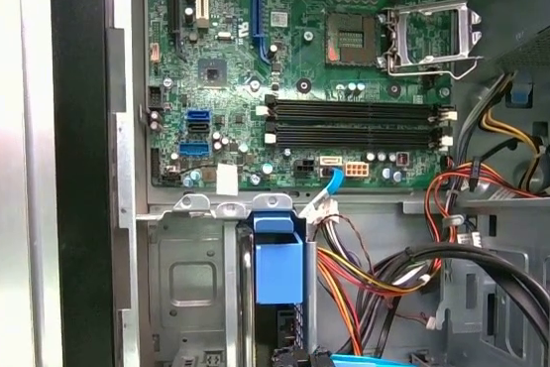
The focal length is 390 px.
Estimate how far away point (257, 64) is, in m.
0.308
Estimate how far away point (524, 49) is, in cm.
27.0
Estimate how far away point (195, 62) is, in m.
0.302
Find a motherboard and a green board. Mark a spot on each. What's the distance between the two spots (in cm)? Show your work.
Motherboard: pixel (271, 87), depth: about 30.9 cm
Green board: pixel (209, 72), depth: about 30.2 cm
Gap in the image plane: about 4.8 cm
Depth gap = 30.9 - 30.2 = 0.7 cm
Total distance = sqrt(gap in the image plane^2 + depth gap^2) = sqrt(4.8^2 + 0.7^2) = 4.9 cm
